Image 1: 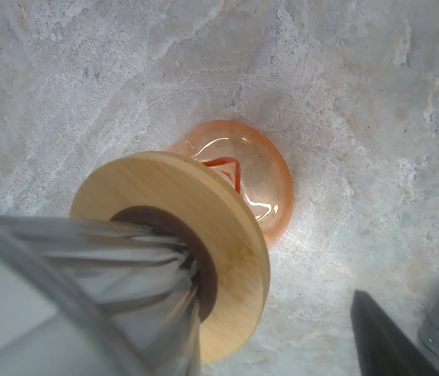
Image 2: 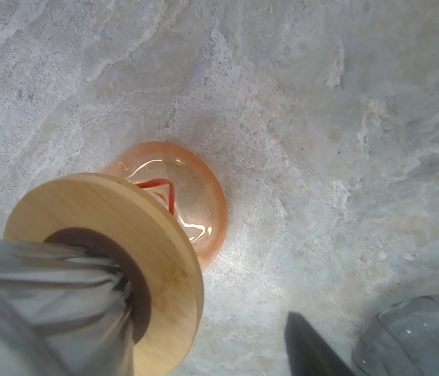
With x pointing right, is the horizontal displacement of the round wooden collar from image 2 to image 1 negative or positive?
positive

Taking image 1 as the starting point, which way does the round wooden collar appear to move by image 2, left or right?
left

